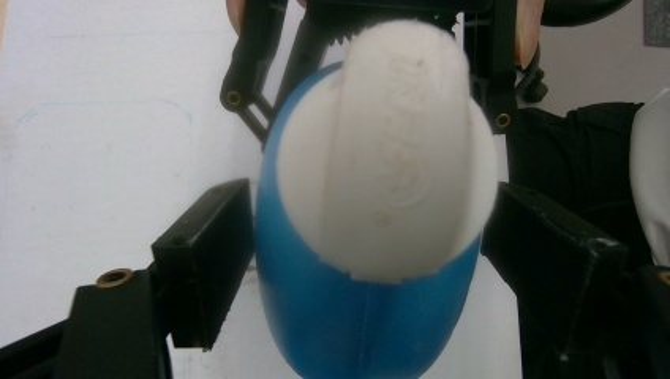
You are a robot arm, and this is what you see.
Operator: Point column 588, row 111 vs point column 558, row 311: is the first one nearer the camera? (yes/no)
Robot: No
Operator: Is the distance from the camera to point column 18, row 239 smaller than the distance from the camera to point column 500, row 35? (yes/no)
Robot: No
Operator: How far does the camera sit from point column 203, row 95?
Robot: Point column 203, row 95 lies at roughly 33.7 centimeters from the camera.
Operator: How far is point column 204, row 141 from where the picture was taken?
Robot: As far as I can tell, point column 204, row 141 is 33.1 centimeters from the camera.
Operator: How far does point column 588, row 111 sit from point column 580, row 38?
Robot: Measured point to point, point column 580, row 38 and point column 588, row 111 are 85.3 centimeters apart.
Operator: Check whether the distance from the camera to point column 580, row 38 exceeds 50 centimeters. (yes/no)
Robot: Yes
